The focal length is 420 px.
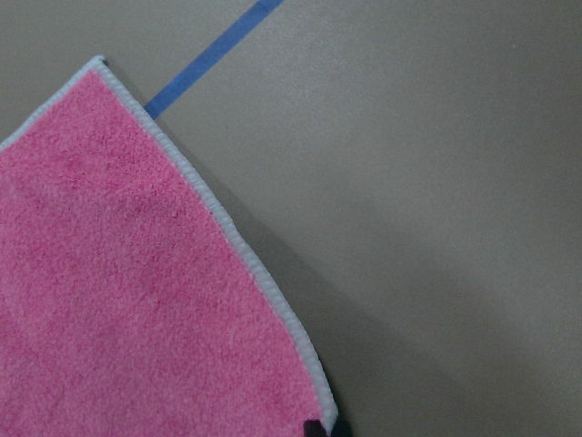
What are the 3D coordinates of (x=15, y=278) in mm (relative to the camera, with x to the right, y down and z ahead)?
(-142, 31, 214)

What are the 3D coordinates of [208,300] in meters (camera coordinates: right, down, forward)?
(-0.037, 0.038, 0.190)

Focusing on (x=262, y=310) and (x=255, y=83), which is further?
(x=255, y=83)

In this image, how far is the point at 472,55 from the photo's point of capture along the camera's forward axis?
18.7 cm

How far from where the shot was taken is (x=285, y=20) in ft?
0.690

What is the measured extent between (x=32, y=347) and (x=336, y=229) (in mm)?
160

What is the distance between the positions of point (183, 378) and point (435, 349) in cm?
10.9

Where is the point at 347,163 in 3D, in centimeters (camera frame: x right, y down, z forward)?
(2.6, -2.4, 19.1)

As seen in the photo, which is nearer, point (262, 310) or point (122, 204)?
point (262, 310)

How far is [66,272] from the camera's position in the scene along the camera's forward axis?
20.8 cm

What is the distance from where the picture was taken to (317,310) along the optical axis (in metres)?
0.183

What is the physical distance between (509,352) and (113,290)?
0.176 meters

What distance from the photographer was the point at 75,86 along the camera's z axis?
0.226 meters

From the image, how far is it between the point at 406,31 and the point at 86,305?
0.201 m

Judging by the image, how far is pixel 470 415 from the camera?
0.539 feet

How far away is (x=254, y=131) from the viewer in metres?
0.204

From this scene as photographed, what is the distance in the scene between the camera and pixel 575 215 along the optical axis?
16.8 centimetres

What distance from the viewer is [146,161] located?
0.210m

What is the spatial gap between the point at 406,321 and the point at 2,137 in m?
0.238

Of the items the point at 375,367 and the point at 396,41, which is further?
the point at 396,41

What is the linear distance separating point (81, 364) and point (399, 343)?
0.485ft
